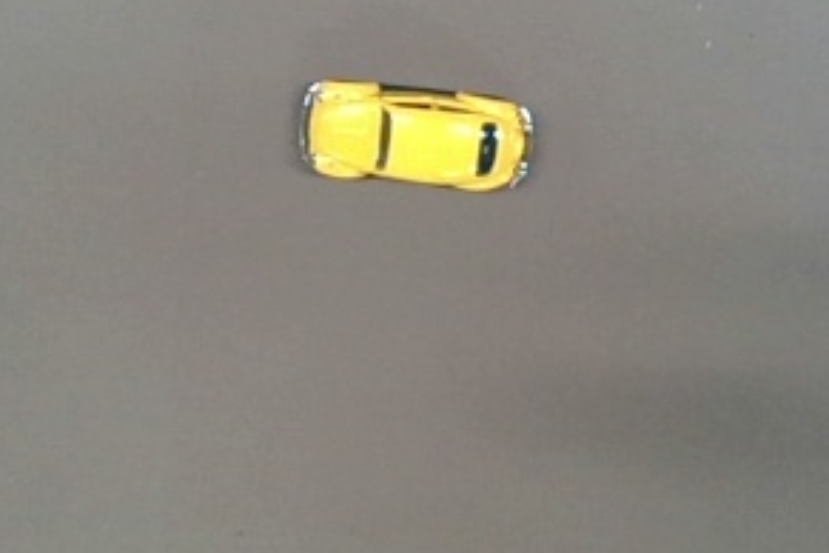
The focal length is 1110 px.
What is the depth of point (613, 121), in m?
0.553
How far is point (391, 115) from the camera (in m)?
0.523
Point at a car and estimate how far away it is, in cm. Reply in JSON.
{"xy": [411, 129], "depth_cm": 52.2}
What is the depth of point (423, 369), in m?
0.582
